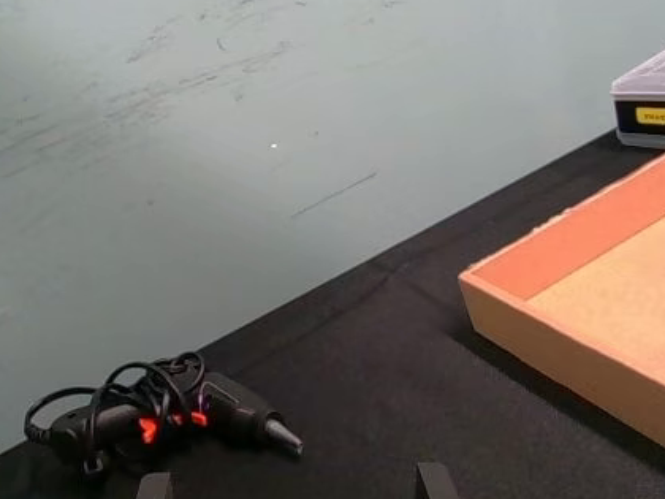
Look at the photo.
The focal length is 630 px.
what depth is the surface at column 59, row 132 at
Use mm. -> 627 mm
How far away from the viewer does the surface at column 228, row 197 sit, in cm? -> 72.2 cm
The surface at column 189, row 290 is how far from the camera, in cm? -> 74.1 cm
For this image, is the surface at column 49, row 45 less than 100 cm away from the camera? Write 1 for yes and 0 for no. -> 1
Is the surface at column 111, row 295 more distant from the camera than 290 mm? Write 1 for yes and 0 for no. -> 1
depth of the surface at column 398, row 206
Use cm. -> 81.8 cm
